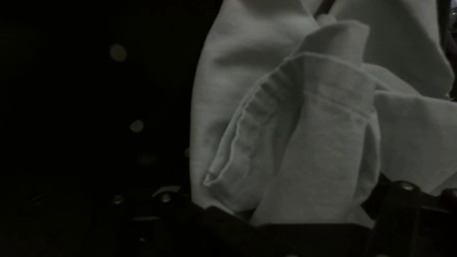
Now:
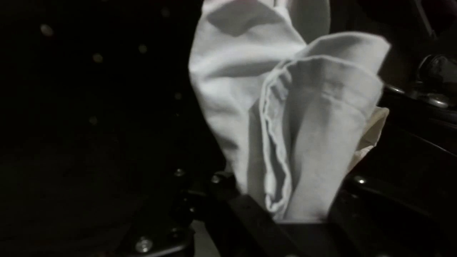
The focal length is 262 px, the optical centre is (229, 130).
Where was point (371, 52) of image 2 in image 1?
moved
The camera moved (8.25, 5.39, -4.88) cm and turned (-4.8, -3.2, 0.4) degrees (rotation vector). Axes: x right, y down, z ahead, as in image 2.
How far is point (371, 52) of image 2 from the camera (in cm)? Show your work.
Same point in image 1: it moved, so can't triangulate
Depth by eye ≈ 11.2 cm
